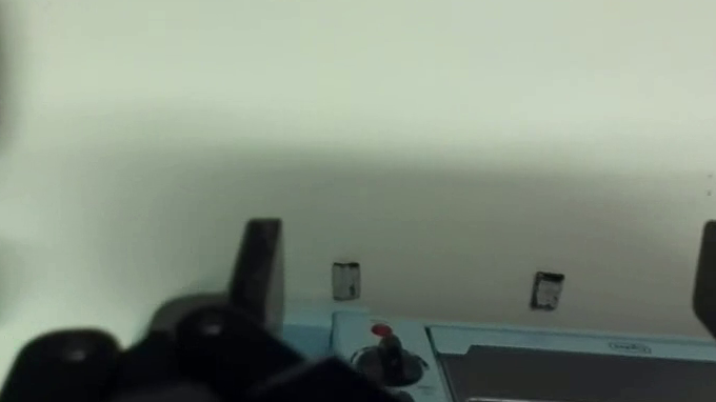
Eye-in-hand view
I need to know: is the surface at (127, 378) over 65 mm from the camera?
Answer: yes
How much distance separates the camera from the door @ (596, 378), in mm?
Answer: 441 mm
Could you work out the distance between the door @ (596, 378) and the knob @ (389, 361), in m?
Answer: 0.116 m
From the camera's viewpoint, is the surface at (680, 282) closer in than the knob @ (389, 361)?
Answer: no
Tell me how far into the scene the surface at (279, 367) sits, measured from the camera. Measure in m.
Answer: 0.102 m
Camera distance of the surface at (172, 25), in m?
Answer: 0.451 m
